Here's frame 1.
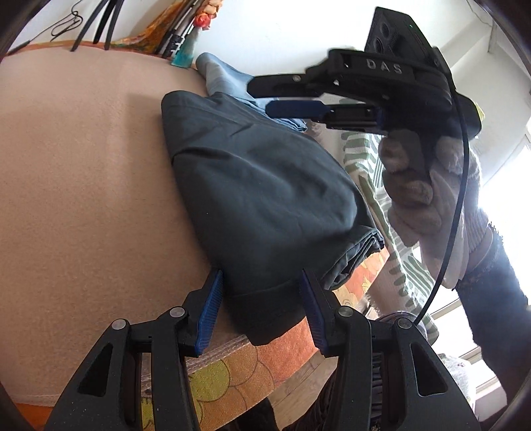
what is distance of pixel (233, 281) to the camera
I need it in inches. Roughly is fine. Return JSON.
{"estimate_in": 5}

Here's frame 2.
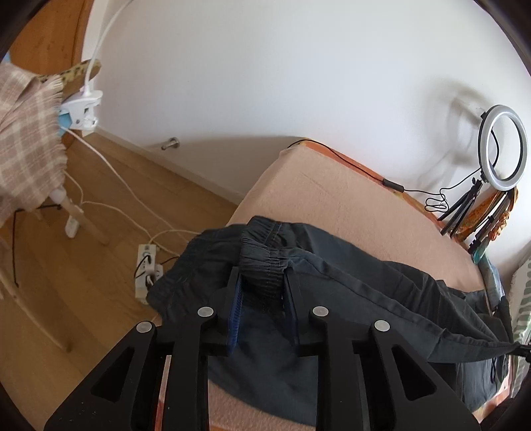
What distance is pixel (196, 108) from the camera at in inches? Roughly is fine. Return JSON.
{"estimate_in": 22}

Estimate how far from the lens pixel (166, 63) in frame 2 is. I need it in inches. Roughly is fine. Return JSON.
{"estimate_in": 19}

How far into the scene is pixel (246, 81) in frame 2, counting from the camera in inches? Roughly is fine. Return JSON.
{"estimate_in": 18}

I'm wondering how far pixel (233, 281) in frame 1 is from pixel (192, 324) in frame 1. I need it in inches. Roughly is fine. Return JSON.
{"estimate_in": 2}

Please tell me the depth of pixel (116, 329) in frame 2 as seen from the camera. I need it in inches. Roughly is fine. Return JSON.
{"estimate_in": 14}

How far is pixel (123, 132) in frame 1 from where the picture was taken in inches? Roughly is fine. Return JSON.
{"estimate_in": 6}

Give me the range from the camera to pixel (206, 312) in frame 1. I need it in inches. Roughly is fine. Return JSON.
{"estimate_in": 3}

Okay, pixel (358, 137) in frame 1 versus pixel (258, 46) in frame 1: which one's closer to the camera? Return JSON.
{"estimate": "pixel (258, 46) in frame 1"}

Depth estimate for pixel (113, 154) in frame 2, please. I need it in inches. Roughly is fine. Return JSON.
{"estimate_in": 29}

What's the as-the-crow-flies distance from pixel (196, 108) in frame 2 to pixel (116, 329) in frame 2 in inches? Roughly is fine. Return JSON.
{"estimate_in": 26}

